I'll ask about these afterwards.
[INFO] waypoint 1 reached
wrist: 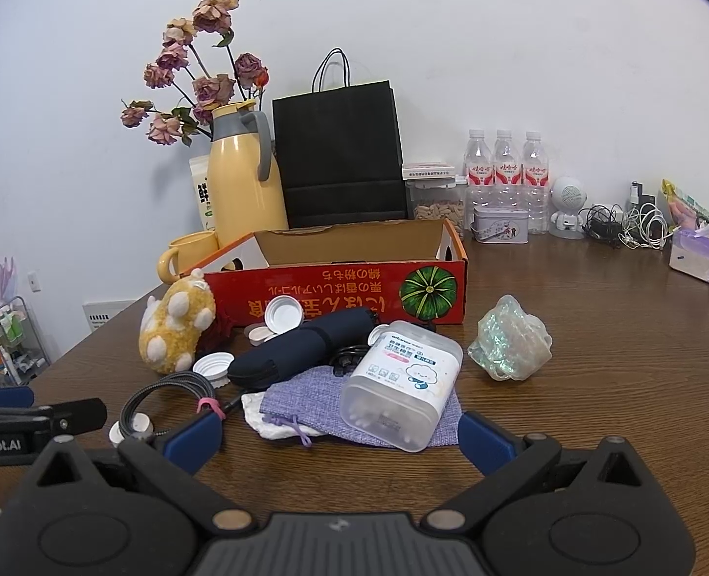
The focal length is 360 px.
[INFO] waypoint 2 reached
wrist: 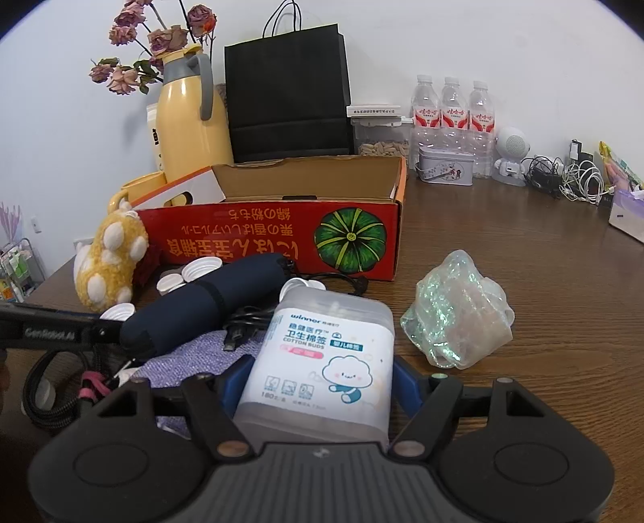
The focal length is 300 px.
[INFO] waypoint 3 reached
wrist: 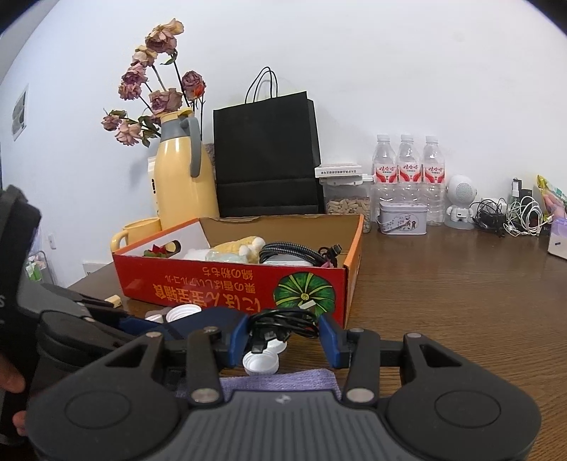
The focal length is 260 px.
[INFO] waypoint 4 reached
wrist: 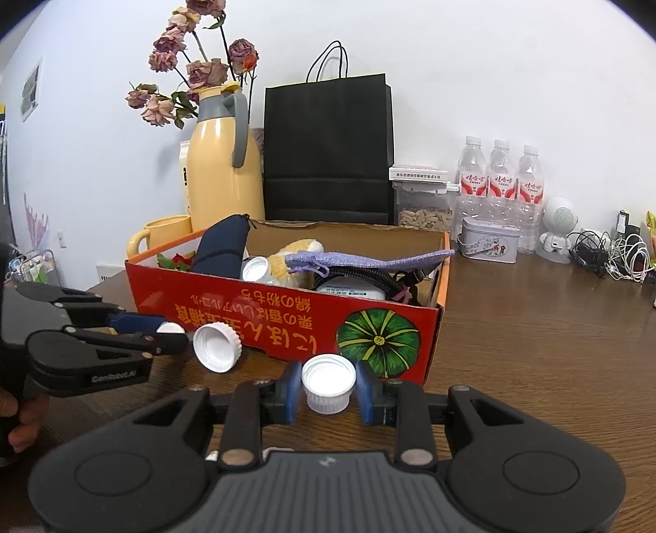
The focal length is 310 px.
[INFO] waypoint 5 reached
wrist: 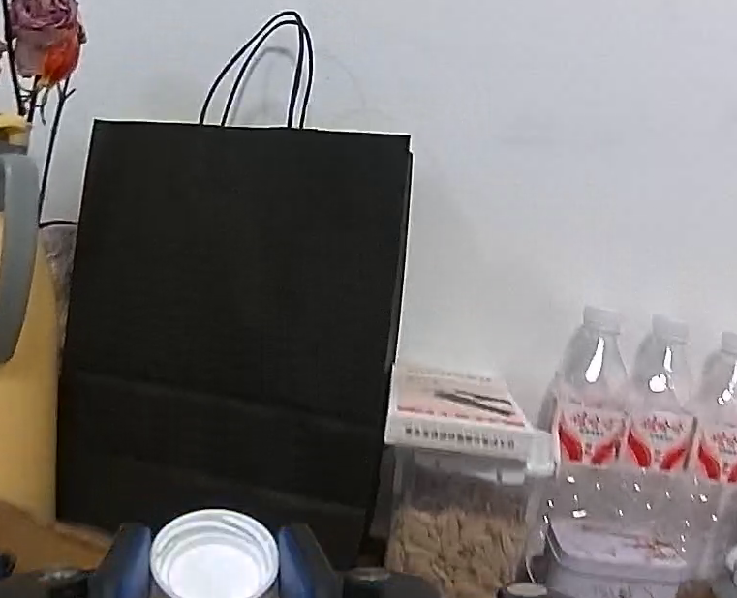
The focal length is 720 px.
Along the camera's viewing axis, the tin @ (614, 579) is forty-seven centimetres out.
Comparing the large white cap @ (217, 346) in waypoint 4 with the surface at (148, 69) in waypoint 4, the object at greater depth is the surface at (148, 69) in waypoint 4.
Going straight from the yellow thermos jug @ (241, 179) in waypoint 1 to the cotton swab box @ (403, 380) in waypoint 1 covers fifty-one centimetres.
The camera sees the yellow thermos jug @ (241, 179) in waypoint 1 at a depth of sixty centimetres.
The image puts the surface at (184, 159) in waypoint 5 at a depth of fifty-two centimetres.
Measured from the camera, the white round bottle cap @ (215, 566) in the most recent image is thirteen centimetres away.
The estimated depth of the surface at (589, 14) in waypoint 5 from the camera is fifty-eight centimetres.
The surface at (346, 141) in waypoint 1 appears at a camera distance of sixty-nine centimetres.
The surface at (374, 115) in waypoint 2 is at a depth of forty-six centimetres.
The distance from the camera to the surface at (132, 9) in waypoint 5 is sixty-two centimetres.
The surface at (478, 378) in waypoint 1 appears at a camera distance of twenty-nine centimetres.
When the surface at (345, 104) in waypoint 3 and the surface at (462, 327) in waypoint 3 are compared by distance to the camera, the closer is the surface at (462, 327) in waypoint 3.
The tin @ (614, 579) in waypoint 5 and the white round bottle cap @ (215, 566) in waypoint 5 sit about forty-two centimetres from each other.
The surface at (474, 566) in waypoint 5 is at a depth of forty-eight centimetres.
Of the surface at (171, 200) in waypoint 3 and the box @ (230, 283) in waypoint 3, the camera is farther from the surface at (171, 200) in waypoint 3.
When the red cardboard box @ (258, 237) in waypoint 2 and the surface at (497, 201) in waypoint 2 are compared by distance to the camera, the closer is the red cardboard box @ (258, 237) in waypoint 2.
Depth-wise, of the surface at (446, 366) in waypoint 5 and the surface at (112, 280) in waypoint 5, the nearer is the surface at (112, 280) in waypoint 5.
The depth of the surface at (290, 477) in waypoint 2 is five centimetres.
